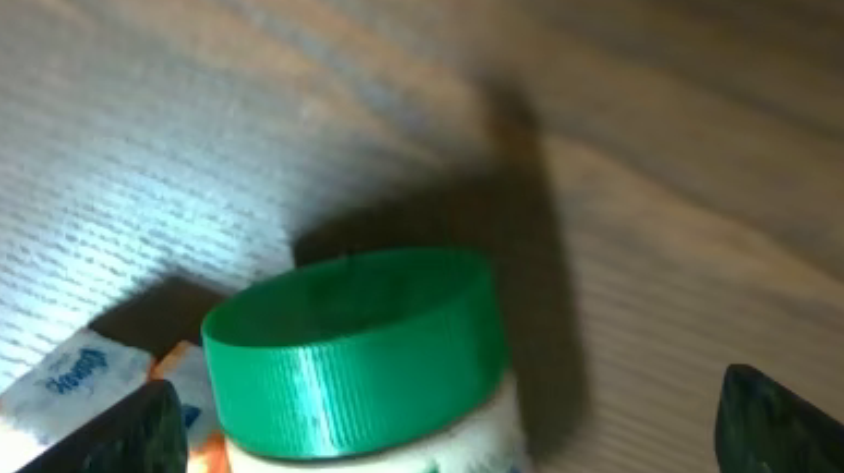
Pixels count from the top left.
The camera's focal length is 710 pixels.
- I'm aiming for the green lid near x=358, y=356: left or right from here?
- Left, judging by the image.
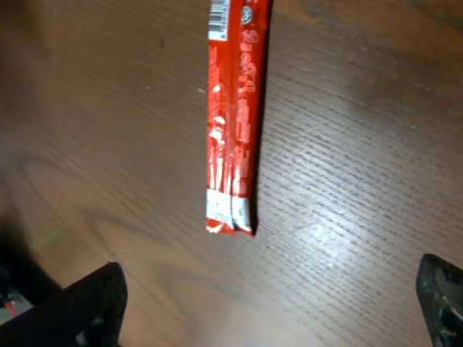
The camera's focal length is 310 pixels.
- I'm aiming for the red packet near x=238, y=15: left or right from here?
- Left, judging by the image.
